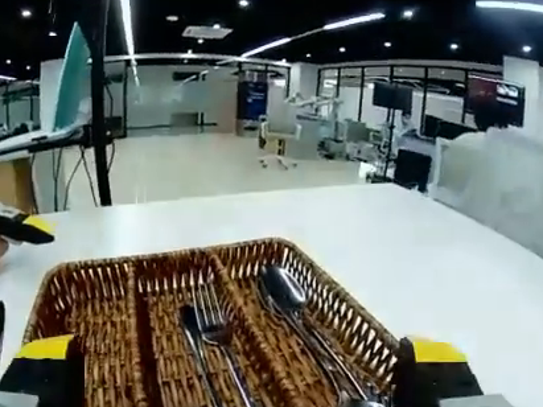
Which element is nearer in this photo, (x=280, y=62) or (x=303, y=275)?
(x=303, y=275)

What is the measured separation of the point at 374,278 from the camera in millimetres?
336

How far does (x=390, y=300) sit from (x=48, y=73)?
6173mm

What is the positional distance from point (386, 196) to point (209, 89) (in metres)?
5.445

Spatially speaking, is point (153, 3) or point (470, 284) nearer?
point (470, 284)

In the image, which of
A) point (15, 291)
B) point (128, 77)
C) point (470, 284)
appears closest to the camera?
point (15, 291)

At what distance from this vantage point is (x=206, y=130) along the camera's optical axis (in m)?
5.413

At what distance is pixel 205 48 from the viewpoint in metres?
5.089

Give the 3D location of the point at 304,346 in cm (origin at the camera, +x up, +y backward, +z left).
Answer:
(-12.0, -21.2, -3.1)

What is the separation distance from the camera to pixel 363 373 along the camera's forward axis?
18.4cm

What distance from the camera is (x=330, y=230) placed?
45.7 cm

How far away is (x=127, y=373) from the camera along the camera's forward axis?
0.531 ft

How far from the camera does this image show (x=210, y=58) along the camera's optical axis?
203.47 inches

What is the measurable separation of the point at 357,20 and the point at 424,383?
4.774m

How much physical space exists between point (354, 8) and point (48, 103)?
18.624ft

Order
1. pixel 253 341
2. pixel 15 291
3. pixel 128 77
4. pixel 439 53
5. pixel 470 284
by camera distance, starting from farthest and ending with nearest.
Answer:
pixel 128 77 → pixel 439 53 → pixel 470 284 → pixel 15 291 → pixel 253 341

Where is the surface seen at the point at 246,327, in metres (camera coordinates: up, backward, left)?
(-0.089, -0.187, 0.017)

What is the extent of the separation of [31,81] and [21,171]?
4.547 metres

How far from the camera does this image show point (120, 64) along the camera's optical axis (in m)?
4.590

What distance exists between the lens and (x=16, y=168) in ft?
4.174

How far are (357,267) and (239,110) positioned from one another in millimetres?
5687

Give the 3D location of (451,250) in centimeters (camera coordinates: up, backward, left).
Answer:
(-8.0, -42.8, -33.3)
